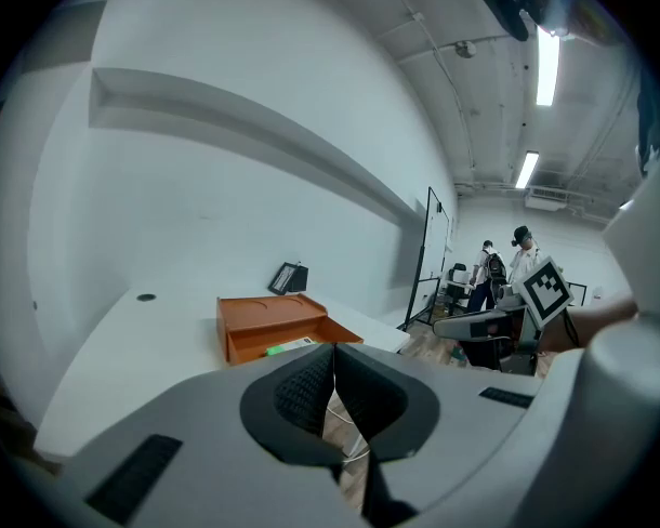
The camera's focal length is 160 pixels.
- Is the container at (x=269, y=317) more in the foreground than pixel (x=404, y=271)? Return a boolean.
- true
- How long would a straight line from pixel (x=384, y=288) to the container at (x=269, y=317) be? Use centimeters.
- around 147.5 centimeters
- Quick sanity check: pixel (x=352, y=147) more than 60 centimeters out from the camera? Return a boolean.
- true
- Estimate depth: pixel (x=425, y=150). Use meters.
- around 1.660 meters
